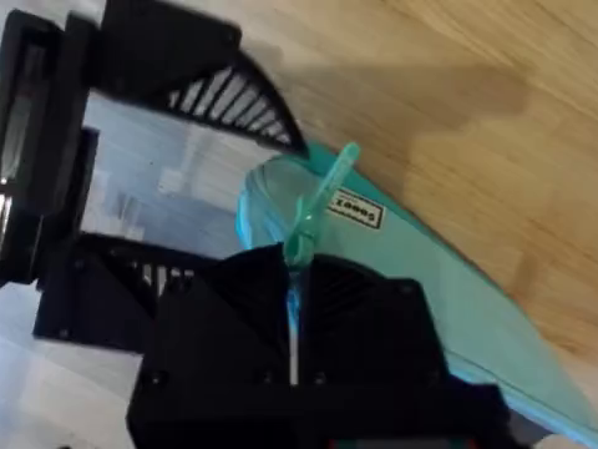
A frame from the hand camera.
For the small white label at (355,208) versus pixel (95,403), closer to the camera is the small white label at (355,208).
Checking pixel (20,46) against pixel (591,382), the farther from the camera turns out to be pixel (591,382).
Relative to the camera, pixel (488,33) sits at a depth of 277 millimetres.
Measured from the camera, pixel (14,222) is 162 millimetres away.
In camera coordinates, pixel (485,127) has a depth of 288 millimetres.
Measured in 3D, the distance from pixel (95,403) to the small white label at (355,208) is 243 millimetres.
